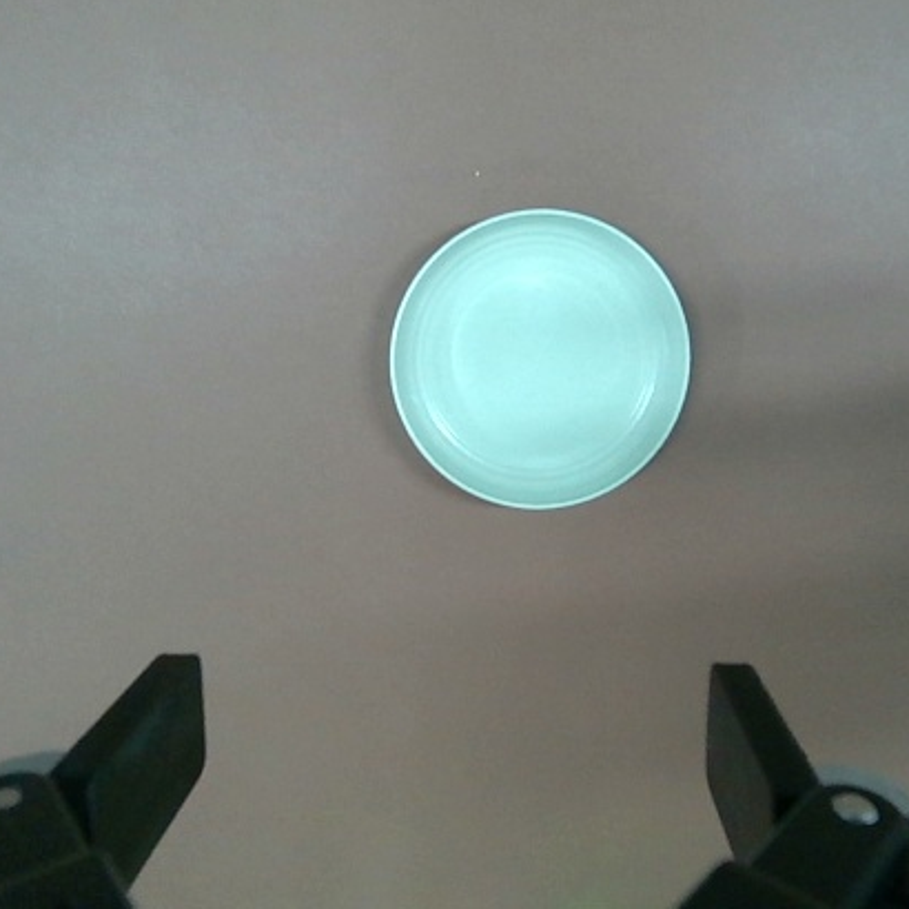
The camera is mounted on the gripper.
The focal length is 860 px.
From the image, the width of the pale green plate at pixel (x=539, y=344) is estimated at 7.2 in.
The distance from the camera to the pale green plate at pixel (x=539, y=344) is 21.0 in.
